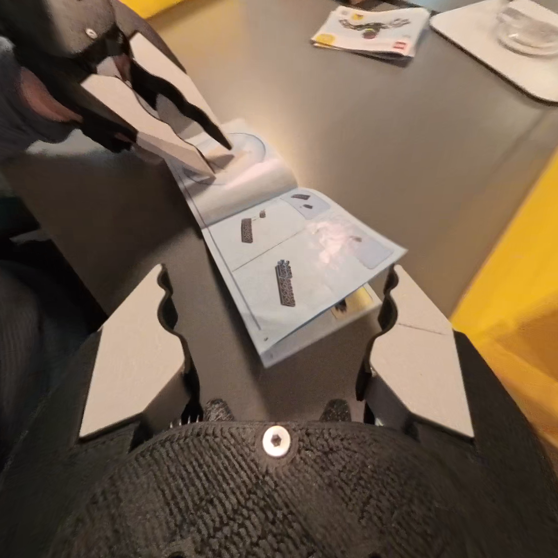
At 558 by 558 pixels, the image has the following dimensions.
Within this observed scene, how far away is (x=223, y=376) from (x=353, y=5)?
0.574 metres

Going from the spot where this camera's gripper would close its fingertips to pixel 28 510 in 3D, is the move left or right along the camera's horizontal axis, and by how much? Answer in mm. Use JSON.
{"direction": "left", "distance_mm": 47}

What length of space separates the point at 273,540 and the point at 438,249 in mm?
227

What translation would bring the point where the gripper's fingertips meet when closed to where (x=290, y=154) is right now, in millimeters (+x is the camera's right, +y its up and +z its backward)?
(12, 122, -101)

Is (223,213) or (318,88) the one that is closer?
(223,213)

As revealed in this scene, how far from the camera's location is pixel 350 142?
0.257 meters

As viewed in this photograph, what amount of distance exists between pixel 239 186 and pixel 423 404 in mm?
213

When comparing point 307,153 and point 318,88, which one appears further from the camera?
point 318,88

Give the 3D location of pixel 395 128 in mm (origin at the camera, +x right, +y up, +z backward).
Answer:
(132, 170, -264)

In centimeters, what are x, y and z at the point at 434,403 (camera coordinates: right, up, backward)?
(4.0, -3.2, -6.1)

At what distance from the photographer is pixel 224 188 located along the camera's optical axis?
0.219 meters

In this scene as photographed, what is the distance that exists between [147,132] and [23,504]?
0.214m

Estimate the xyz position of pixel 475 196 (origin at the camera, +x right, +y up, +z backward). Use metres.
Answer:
(0.187, 0.079, -0.224)

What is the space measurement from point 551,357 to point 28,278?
1.484 feet

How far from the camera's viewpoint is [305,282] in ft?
0.498

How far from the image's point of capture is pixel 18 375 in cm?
21.1

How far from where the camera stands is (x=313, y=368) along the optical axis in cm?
17.0

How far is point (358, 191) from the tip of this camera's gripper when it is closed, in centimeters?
13.3

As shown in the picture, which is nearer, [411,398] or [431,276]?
[411,398]

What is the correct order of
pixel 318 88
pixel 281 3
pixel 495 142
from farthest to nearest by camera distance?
pixel 281 3
pixel 318 88
pixel 495 142

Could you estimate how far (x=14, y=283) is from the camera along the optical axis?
0.836ft

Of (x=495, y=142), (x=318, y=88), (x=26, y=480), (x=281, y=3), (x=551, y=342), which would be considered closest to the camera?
(x=26, y=480)

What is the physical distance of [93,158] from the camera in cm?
26.3

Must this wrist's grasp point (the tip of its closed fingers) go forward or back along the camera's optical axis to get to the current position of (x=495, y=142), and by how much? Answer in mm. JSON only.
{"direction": "forward", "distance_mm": 96}

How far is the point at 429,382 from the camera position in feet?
0.216

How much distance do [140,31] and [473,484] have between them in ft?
1.024

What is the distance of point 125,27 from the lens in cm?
17.9
